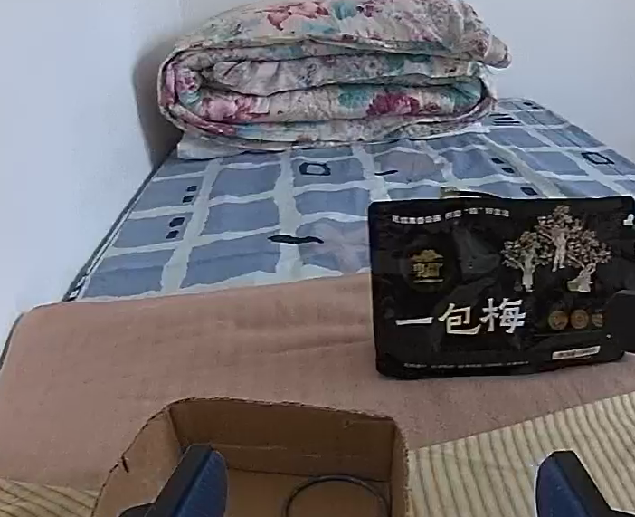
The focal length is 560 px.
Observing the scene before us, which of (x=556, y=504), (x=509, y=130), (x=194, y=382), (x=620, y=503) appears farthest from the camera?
(x=509, y=130)

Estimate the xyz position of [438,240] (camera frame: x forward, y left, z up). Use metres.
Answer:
(0.448, -0.098, 0.016)

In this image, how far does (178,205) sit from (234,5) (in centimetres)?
82.3

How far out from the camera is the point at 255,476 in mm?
372

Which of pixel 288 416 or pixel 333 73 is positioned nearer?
pixel 288 416

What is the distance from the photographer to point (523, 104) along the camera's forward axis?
4.991 ft

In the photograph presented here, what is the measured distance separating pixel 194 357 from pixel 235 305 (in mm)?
90

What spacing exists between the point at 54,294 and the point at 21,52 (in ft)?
1.050

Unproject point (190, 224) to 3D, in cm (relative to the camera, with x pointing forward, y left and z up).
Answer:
(88.1, 20.4, 5.7)

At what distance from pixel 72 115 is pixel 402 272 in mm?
595

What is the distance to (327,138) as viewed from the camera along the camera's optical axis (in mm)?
1187

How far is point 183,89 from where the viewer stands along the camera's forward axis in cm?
109.6

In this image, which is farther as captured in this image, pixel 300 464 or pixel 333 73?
pixel 333 73

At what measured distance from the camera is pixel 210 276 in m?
0.692

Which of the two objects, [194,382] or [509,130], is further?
[509,130]

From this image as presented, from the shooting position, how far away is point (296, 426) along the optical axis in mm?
360

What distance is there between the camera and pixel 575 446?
37.0 cm

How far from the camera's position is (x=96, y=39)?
86.0 cm

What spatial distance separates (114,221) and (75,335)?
1.389 ft

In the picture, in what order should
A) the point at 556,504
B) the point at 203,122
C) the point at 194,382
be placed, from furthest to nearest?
the point at 203,122
the point at 194,382
the point at 556,504

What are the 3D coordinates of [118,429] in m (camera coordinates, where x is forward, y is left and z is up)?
(0.438, 0.172, -0.141)

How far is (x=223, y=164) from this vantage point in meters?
1.141

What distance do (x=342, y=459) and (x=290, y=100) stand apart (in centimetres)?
91.1
